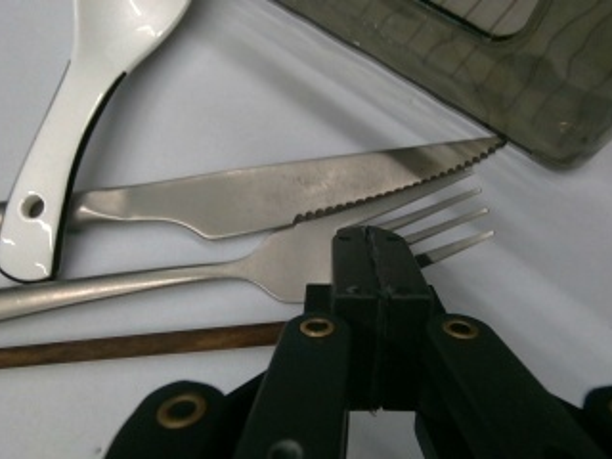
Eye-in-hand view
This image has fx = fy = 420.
Between the silver fork seen at column 205, row 272 and the point at column 207, row 127, which is further from where the shot was taken?
=> point at column 207, row 127
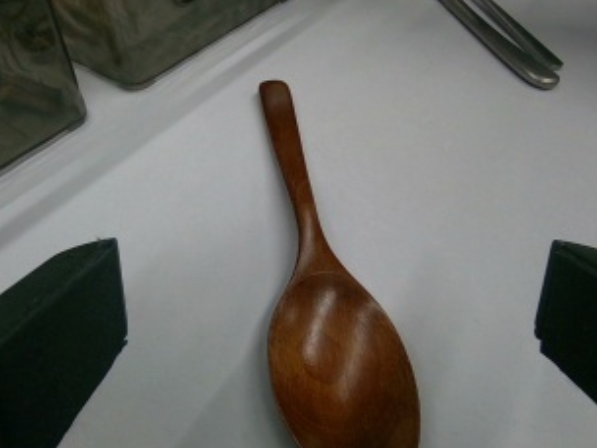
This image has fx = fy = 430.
Between the point at column 525, row 405 and the point at column 378, row 24, which is further from where the shot was taken?
=> point at column 378, row 24
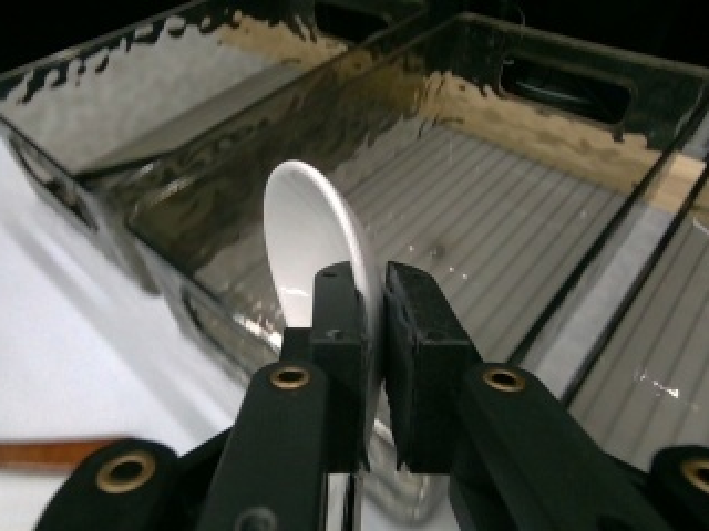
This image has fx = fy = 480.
Between the point at column 240, row 315 and the point at column 555, row 284, which is further from where the shot was taken?
=> point at column 555, row 284
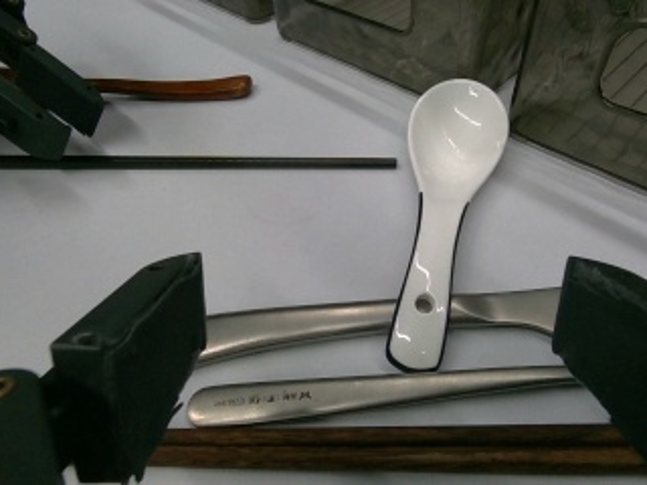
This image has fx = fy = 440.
Between the point at column 431, row 429 and the point at column 461, row 132, which is further from where the shot was taken?
=> point at column 461, row 132
